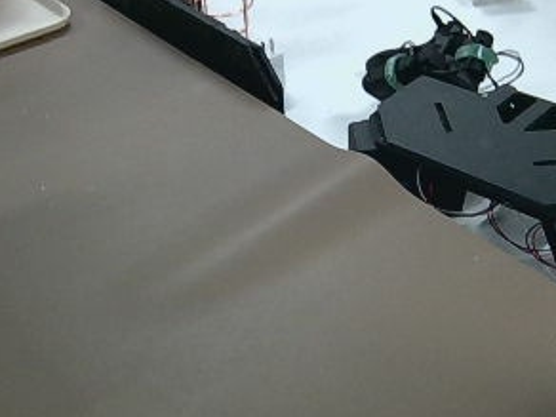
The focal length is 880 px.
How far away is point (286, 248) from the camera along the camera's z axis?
68.7 cm

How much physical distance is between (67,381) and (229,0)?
837 millimetres

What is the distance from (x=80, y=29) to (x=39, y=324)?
50.7 centimetres

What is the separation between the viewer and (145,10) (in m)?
1.032

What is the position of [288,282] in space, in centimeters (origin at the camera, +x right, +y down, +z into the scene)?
(0.8, 5.5, 65.8)

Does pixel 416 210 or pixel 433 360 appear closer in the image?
pixel 433 360

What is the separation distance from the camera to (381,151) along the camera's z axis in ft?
2.552

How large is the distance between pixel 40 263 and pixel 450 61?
469 mm

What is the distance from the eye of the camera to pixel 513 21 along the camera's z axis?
120.8cm

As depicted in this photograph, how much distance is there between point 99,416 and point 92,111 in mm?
398

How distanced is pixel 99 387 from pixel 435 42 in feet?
1.786

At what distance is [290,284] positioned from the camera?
25.82 inches

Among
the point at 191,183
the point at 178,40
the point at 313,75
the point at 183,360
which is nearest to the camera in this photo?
the point at 183,360

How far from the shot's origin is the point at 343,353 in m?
0.598

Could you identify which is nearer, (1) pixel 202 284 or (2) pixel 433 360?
(2) pixel 433 360

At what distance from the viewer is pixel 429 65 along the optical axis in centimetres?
90.2

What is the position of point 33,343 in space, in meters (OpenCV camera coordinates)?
(-0.172, 0.095, 0.625)

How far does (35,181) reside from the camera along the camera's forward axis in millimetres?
789

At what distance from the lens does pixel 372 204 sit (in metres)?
0.720

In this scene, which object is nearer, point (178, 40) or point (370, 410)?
point (370, 410)

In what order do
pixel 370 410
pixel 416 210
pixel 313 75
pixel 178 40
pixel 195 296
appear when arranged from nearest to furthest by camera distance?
pixel 370 410, pixel 195 296, pixel 416 210, pixel 178 40, pixel 313 75

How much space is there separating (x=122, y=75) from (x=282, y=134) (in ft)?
0.722

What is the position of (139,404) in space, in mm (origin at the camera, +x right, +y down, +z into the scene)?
(-89, 126, 573)
